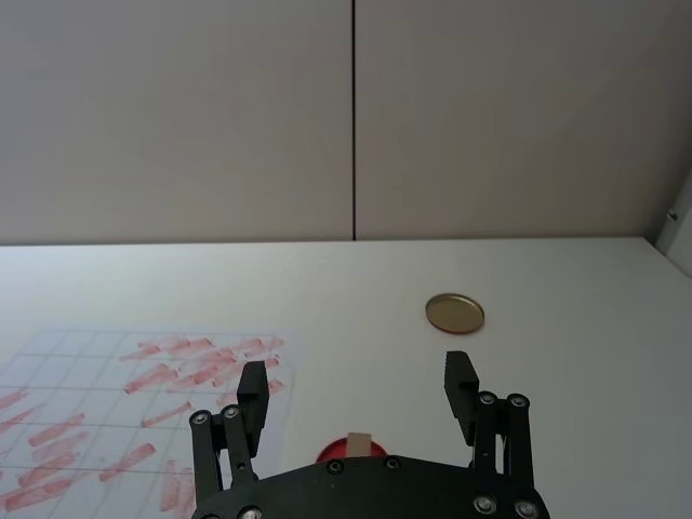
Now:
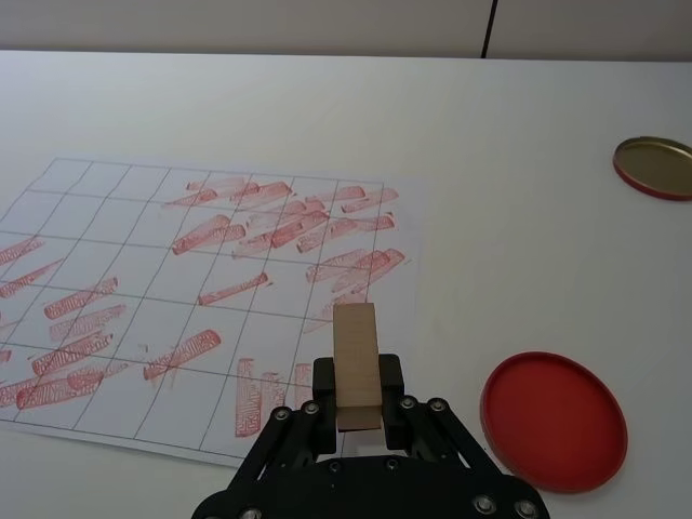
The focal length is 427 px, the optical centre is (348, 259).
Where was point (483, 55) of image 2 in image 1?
[354, 237]
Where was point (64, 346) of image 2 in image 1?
[43, 464]
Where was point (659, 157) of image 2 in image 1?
[454, 306]
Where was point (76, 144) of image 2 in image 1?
[57, 317]
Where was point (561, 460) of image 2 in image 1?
hidden
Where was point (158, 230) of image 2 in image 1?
[115, 377]
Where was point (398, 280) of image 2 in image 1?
[277, 400]
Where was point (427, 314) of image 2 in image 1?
[294, 421]
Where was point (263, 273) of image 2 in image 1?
[187, 402]
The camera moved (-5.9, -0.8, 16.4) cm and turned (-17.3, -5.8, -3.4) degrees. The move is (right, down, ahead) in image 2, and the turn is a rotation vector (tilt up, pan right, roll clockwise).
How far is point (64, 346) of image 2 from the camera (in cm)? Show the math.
Same point in image 1: (43, 464)
Lens distortion: small
Without the rotation = (43, 464) rotated by (17.3, 5.8, 3.4) degrees = (119, 300)
Parallax in x = 119 - 64 = 55 px
Pixels from centre = 119 - 348 = -229 px
Depth = (focal length * move right - pixels from centre * move ahead) / parallax = (427 * (-5.9) - (-229) * 16.4) / 55 = (-2519.3 - (-3755.6)) / 55 = 1236.3 / 55 = 22.5 cm
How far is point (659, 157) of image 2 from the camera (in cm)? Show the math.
Same point in image 1: (454, 306)
Lens distortion: small
Without the rotation = (454, 306) rotated by (17.3, 5.8, 3.4) degrees = (504, 183)
Parallax in x = 504 - 659 = -155 px
Pixels from centre = 504 - 348 = 156 px
Depth = (focal length * move right - pixels from centre * move ahead) / parallax = (427 * (-5.9) - 156 * 16.4) / (-155) = (-2519.3 - 2558.4) / (-155) = -5077.7 / (-155) = 32.8 cm
